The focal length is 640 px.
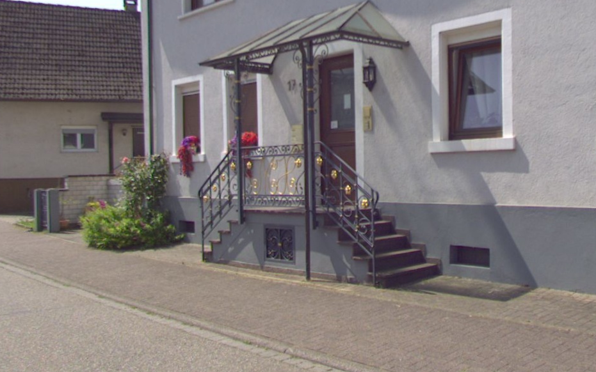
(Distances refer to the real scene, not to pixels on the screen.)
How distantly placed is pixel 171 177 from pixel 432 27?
695 centimetres

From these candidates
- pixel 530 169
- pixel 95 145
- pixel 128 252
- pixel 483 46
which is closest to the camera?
pixel 530 169

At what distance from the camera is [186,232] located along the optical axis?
43.0 ft

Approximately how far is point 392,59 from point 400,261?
2.70m

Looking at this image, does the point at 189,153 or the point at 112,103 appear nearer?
the point at 189,153

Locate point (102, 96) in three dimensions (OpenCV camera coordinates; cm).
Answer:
(-802, -362, 2739)

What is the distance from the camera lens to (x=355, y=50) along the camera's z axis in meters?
9.14

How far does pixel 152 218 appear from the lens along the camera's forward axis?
13.7m

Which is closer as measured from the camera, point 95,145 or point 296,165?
point 296,165

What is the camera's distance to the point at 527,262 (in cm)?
711

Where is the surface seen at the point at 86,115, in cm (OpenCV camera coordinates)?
(-882, -292, 2778)

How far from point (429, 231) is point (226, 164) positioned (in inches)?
129

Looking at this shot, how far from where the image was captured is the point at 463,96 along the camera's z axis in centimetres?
826

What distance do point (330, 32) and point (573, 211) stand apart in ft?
11.2

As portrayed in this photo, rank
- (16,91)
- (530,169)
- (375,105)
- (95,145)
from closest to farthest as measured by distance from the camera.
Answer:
1. (530,169)
2. (375,105)
3. (16,91)
4. (95,145)

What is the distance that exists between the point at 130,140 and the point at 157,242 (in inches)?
649

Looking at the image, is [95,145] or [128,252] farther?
[95,145]

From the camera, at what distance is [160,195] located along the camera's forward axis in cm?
1357

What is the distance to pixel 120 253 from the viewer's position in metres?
12.3

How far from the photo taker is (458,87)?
8255mm

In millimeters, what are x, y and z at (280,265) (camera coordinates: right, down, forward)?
(-231, 1071, 8958)

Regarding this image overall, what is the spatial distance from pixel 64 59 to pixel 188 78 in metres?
18.0

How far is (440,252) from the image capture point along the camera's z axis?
8.02 meters
